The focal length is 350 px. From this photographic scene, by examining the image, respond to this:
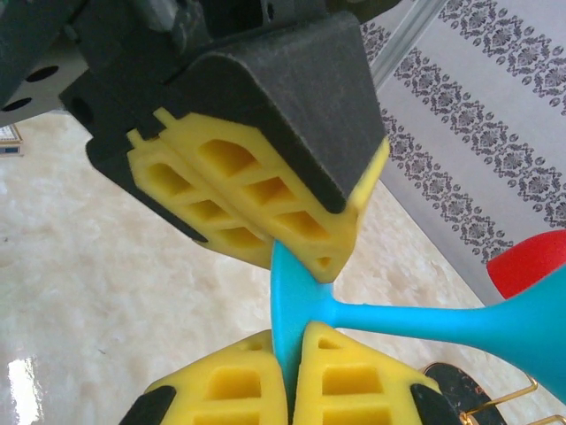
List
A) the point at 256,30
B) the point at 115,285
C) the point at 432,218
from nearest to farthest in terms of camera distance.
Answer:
the point at 256,30 < the point at 115,285 < the point at 432,218

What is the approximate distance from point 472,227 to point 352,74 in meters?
0.711

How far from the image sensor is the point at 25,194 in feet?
1.101

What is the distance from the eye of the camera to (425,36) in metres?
0.720

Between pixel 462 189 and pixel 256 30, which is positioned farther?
pixel 462 189

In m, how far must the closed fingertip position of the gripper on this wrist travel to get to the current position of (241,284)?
0.311

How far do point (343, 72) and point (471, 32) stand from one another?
0.751 m

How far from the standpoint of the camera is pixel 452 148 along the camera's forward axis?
70.4 cm

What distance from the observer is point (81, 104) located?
0.230ft

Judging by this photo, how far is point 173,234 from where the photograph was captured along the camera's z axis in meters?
0.395

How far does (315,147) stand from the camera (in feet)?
0.203

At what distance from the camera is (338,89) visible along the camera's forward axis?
0.072 meters

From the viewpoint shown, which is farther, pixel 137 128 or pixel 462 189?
pixel 462 189

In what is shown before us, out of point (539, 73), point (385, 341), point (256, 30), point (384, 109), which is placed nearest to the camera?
point (256, 30)

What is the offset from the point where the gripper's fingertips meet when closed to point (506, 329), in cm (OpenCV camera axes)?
(6.7, -0.1, 1.1)

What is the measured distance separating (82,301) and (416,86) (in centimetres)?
73.2

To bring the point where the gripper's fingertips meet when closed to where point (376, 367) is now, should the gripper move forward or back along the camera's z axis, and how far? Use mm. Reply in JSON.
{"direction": "back", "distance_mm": 24}

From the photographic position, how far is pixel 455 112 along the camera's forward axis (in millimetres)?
694

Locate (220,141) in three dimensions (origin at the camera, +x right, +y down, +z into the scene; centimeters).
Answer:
(-1.2, -1.5, 6.9)

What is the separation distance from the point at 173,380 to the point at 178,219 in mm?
40

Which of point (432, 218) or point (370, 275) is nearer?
point (370, 275)

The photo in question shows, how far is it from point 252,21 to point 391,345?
1.518 ft

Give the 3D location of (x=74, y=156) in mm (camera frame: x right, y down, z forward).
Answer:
(-240, -69, 397)

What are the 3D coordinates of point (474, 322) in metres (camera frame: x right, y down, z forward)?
(0.060, 0.033, 0.108)

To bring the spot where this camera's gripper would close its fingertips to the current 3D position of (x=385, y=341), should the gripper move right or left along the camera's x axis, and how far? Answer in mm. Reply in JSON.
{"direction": "right", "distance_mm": 133}

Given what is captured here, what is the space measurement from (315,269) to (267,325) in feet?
1.003

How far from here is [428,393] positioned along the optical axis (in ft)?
0.199
